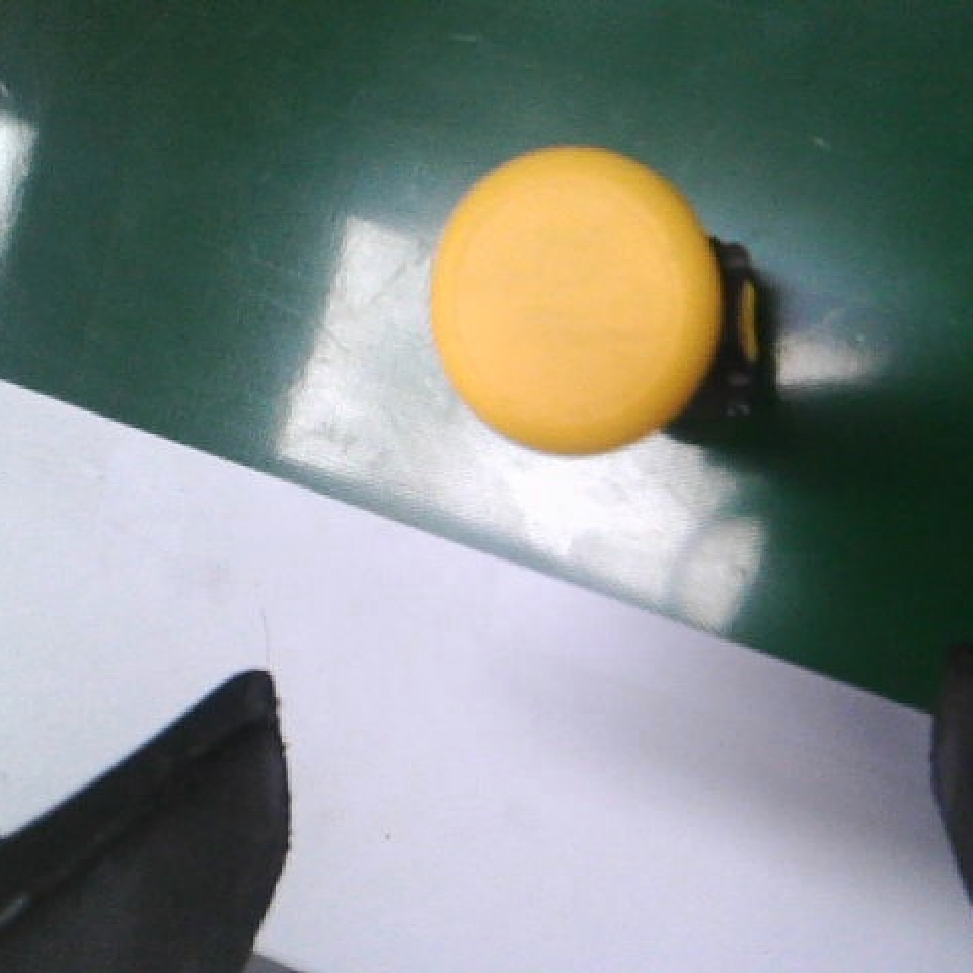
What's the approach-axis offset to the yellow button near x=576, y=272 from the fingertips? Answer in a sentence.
To be level with the yellow button near x=576, y=272, the gripper must still advance 0.008 m.

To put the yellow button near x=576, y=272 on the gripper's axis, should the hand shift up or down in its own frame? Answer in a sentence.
For pointing at the yellow button near x=576, y=272, the required vertical shift in the end effector's frame is up.

